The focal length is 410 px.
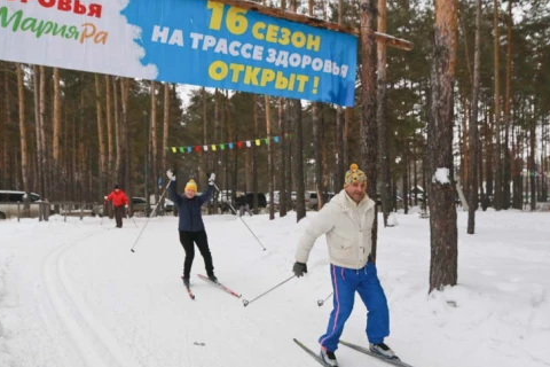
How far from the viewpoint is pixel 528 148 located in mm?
40509

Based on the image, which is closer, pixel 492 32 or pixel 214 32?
pixel 214 32

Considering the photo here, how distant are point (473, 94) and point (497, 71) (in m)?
6.53

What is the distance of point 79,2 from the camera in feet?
16.7

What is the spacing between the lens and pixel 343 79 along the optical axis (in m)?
6.78

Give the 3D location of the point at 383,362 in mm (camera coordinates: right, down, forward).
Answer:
(1091, 1808, 4001)

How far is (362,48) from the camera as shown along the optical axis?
21.6ft

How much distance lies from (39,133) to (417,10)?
778 inches

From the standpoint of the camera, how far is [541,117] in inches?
1144

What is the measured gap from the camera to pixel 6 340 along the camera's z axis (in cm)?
420

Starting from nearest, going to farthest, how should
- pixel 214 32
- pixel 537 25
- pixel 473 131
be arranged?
1. pixel 214 32
2. pixel 473 131
3. pixel 537 25

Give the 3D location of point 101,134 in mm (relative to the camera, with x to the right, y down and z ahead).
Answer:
(-11157, -3111, 26834)

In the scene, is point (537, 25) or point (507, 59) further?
point (507, 59)

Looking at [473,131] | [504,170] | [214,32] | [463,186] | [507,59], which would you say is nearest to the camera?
[214,32]

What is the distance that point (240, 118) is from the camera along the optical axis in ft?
94.8

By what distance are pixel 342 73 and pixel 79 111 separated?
2613 cm

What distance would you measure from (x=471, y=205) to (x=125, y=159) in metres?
18.5

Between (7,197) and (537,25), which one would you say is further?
(7,197)

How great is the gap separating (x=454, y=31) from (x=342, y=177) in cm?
1063

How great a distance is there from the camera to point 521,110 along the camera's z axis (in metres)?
31.1

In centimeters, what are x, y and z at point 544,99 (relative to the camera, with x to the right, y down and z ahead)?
(1385, -432, 2054)

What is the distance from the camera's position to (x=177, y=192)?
7.66 m

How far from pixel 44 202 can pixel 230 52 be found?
15.4m
